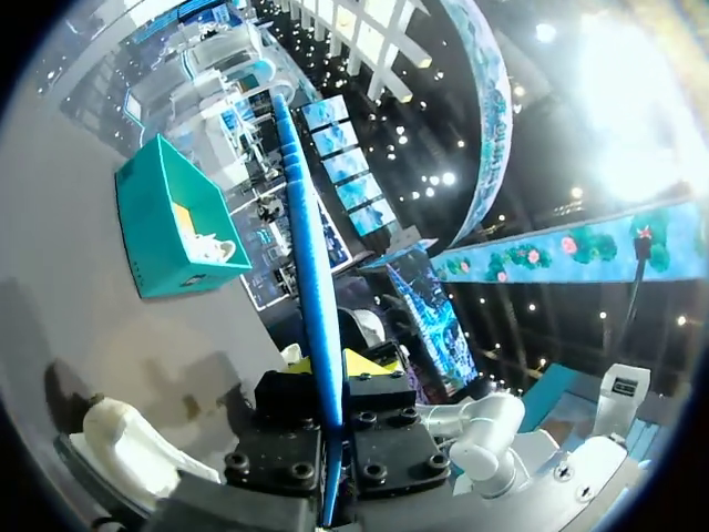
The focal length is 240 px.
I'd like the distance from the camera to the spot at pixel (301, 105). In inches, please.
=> Somewhere near 225.4 inches.
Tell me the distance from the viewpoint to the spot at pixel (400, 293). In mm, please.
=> 2876 millimeters from the camera.
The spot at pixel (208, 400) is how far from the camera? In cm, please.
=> The depth is 34.1 centimeters.
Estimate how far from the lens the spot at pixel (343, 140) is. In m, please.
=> The spot at pixel (343, 140) sits about 6.131 meters away.
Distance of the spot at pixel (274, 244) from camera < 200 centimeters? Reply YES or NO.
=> NO
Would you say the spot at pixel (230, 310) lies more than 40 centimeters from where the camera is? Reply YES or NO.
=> YES
